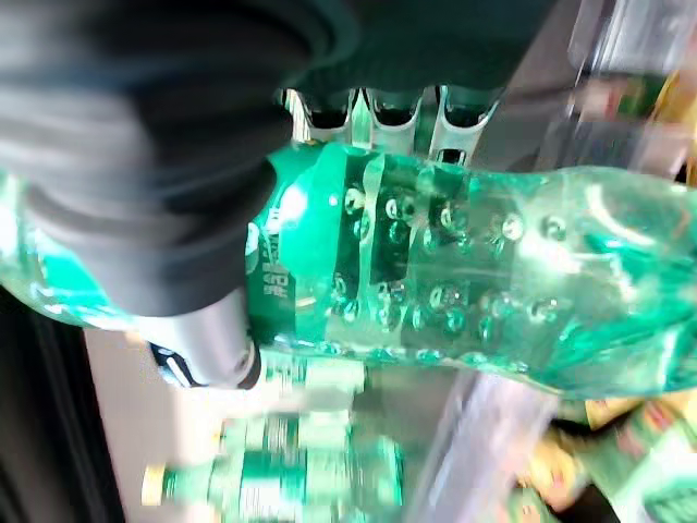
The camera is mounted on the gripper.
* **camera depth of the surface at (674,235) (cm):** 9
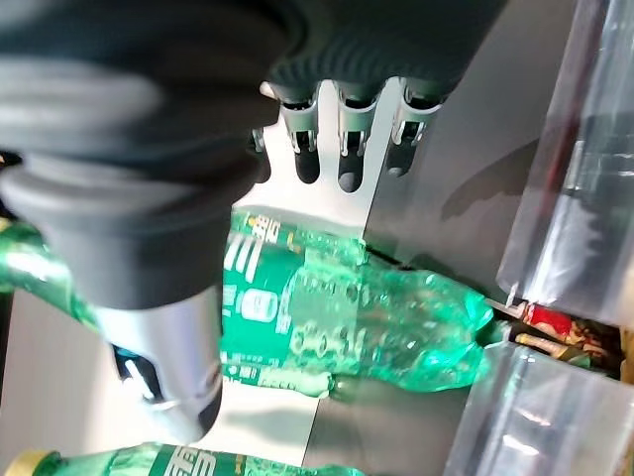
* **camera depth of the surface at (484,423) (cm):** 14
